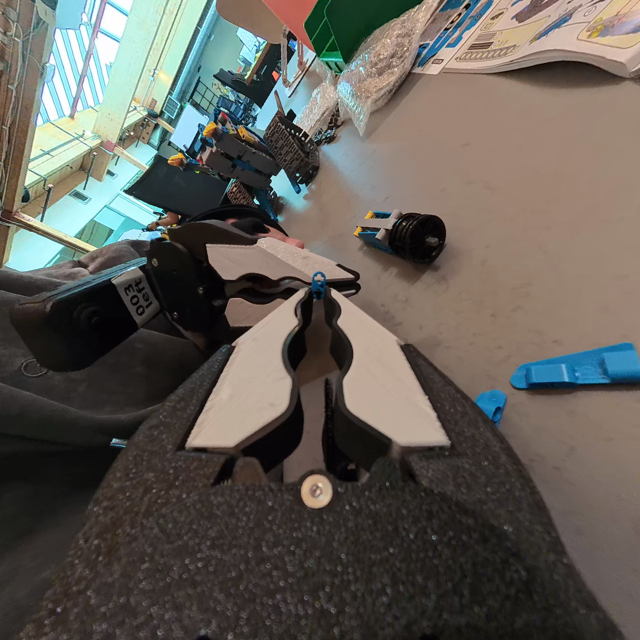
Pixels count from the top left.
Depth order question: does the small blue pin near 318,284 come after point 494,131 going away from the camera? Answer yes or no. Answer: no
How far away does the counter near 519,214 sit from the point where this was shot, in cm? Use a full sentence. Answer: Seen from the camera, the counter near 519,214 lies at a depth of 15.0 centimeters.
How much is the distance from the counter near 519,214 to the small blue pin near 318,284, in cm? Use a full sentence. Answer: The direct distance between the counter near 519,214 and the small blue pin near 318,284 works out to 11.9 centimeters.
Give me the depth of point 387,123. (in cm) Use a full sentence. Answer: Relative to the camera, point 387,123 sits at a depth of 31.2 centimeters.
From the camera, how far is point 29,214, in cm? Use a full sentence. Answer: Along the camera's viewing axis, point 29,214 is 488.0 centimeters out.
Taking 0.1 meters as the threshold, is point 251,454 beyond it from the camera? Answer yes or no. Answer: no
